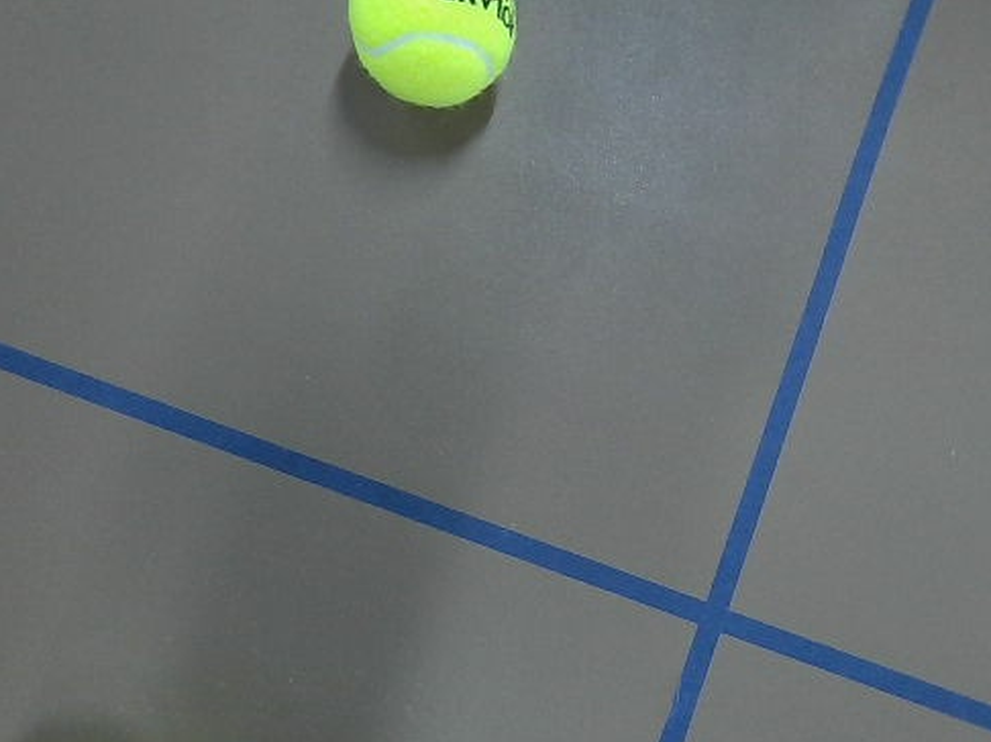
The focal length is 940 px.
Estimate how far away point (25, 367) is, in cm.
39.0
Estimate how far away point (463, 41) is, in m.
0.36
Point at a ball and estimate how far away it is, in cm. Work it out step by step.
Position in the image: (433, 15)
Opposite edges: (349, 20), (514, 20)
Size in pixels = 514 - 349 = 165 px
Real size ≈ 6.5 cm
Depth = focal length × real size / size in pixels = 940 × 6.5 / 165 = 37.0 cm
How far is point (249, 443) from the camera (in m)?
0.39
